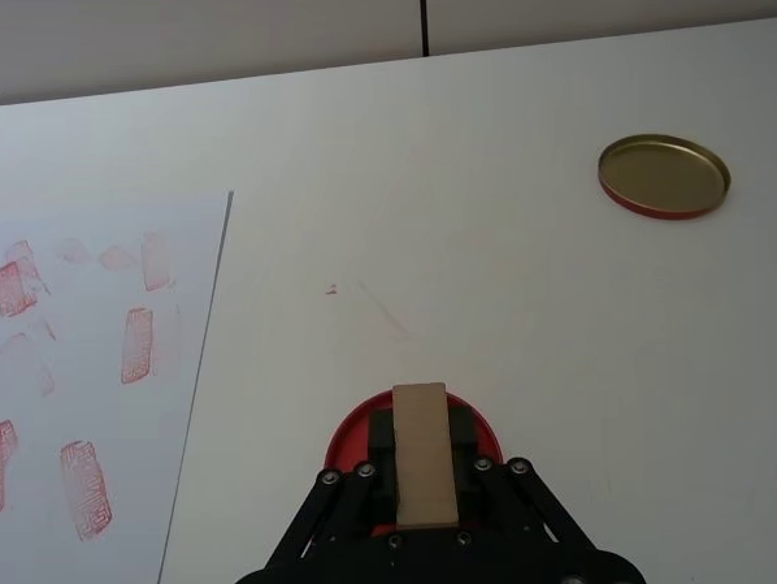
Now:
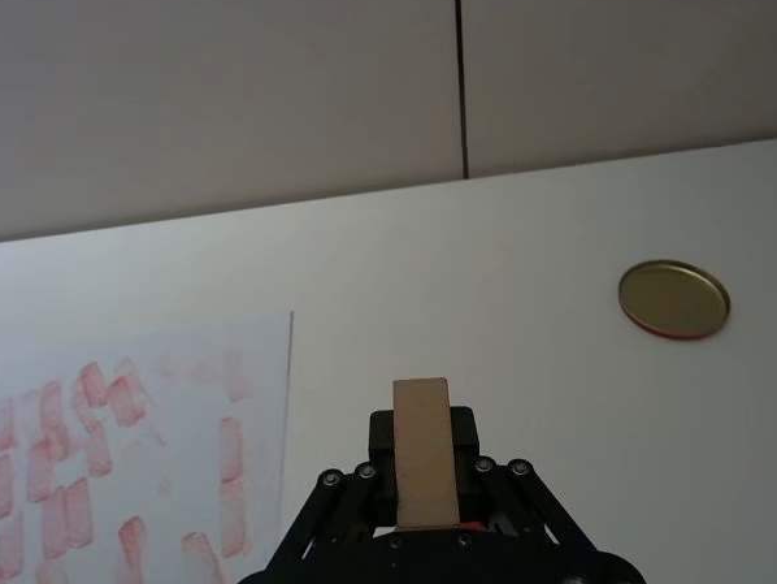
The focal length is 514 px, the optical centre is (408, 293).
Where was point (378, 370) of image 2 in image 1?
[316, 256]
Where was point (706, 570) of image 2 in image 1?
[698, 465]
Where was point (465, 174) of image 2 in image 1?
[425, 51]
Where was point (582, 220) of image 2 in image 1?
[560, 97]
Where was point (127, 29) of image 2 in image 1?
out of view
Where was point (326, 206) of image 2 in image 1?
[265, 86]
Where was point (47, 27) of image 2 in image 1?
out of view
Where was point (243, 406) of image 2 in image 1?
[152, 298]
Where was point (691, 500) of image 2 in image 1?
[682, 389]
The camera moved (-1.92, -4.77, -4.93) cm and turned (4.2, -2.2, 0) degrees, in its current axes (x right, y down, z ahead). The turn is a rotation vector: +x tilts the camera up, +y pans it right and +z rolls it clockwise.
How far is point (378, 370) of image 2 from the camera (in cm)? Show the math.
In image 1: (316, 256)
Lens distortion: small
Corrected for the turn = (316, 256) rotated by (-4.2, 2.2, 0) degrees = (336, 294)
Parallax in y = 294 - 370 = -76 px
Pixels from centre = 294 - 293 = 1 px
Depth = (focal length * move down - pixels from centre * move ahead) / parallax = (514 * (-4.77) - 1 * (-4.93)) / (-76) = (-2451.78 - (-4.93)) / (-76) = -2446.85 / (-76) = 32.2 cm
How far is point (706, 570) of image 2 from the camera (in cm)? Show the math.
In image 1: (698, 465)
Lens distortion: small
Corrected for the turn = (698, 465) rotated by (-4.2, 2.2, 0) degrees = (733, 513)
Parallax in y = 513 - 570 = -57 px
Pixels from centre = 513 - 293 = 220 px
Depth = (focal length * move down - pixels from centre * move ahead) / parallax = (514 * (-4.77) - 220 * (-4.93)) / (-57) = (-2451.78 - (-1084.6)) / (-57) = -1367.18 / (-57) = 24.0 cm
